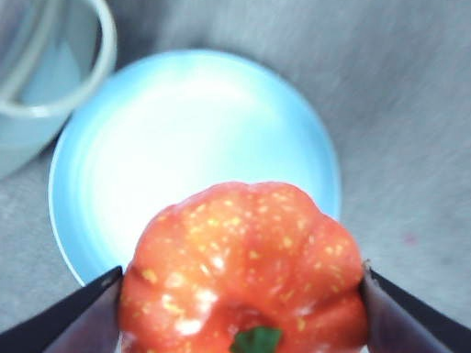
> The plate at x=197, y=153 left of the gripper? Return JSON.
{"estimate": true}
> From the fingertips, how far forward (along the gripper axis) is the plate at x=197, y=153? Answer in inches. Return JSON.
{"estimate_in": 7.3}
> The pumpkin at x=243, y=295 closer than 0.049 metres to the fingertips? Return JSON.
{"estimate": true}
